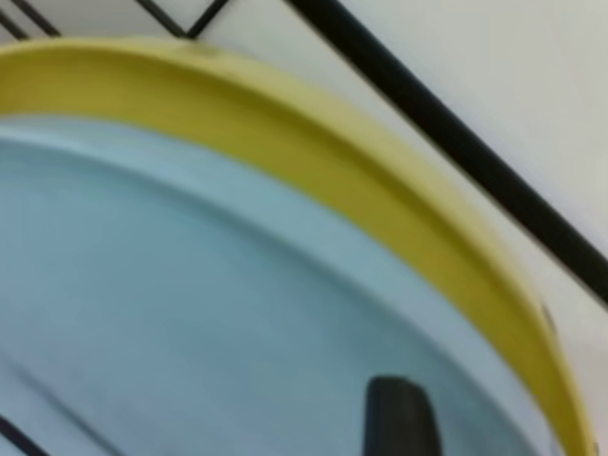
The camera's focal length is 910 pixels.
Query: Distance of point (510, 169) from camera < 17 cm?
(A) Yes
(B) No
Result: B
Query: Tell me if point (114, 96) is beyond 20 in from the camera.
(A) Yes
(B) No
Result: B
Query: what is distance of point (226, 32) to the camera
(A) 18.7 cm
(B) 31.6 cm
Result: B
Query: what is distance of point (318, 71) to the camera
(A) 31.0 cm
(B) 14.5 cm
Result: A
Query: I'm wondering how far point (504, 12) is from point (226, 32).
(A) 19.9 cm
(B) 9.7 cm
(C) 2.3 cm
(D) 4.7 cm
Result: B
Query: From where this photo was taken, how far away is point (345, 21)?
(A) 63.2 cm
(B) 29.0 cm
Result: B
